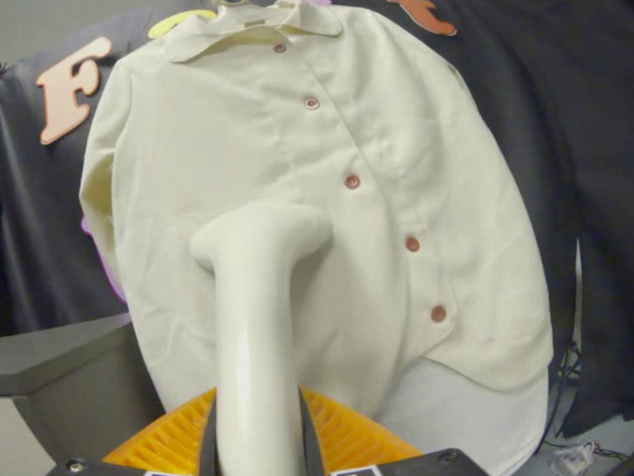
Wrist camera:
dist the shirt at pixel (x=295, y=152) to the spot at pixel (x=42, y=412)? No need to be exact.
30 cm
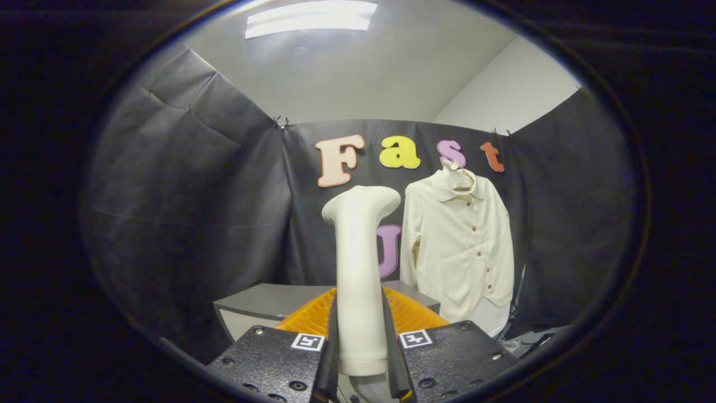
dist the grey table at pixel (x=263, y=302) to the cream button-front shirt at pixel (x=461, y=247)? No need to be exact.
59 cm
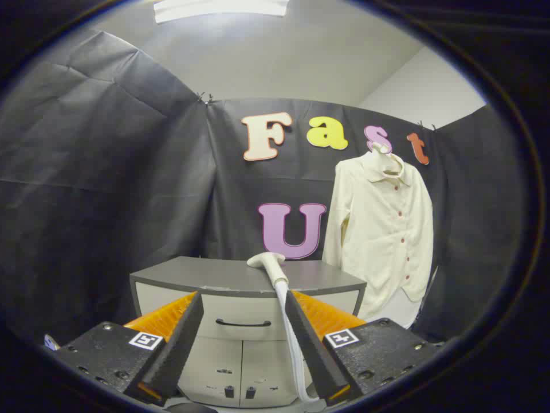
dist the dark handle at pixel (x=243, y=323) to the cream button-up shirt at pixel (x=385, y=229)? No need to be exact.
49 cm
